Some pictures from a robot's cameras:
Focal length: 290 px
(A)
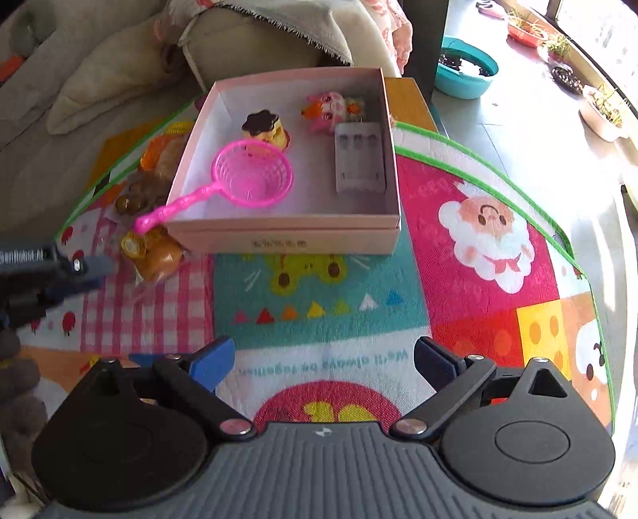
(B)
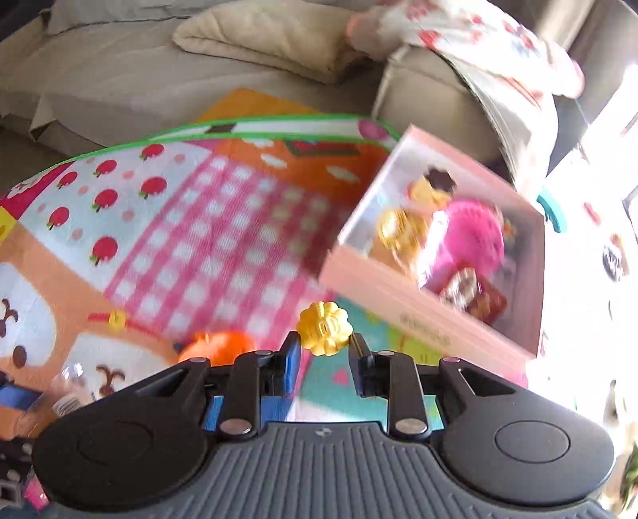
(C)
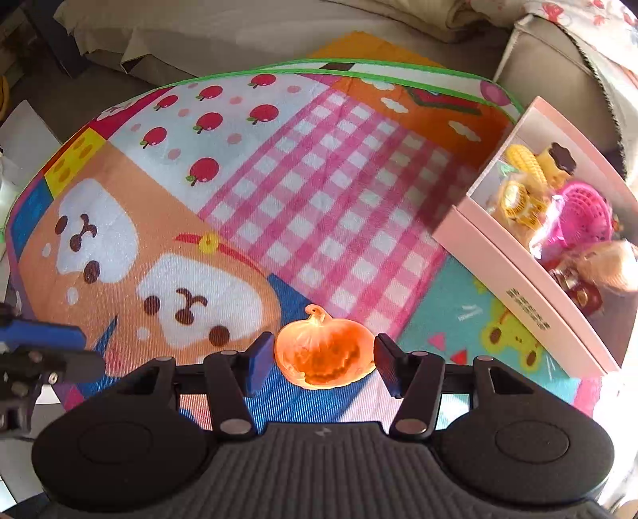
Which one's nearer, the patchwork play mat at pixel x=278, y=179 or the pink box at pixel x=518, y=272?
pink box
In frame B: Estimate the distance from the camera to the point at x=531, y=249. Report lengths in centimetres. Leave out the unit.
29.6
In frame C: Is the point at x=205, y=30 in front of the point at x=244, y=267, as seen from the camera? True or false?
False.
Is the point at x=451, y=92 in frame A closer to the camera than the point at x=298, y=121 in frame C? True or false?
False.
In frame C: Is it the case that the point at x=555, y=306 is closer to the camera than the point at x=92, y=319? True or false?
True.
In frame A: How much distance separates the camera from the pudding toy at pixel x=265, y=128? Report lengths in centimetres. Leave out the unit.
27.6
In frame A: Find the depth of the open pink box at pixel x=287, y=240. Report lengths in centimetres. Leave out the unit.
24.4
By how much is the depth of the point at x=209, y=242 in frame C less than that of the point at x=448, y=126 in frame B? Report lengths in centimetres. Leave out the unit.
11.7
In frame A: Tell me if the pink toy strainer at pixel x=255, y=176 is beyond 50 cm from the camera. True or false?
False.
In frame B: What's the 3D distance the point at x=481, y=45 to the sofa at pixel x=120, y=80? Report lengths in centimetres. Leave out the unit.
73.5
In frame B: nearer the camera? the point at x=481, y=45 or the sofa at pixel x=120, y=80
point at x=481, y=45
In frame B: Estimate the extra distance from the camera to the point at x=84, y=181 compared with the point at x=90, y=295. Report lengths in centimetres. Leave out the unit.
4.2
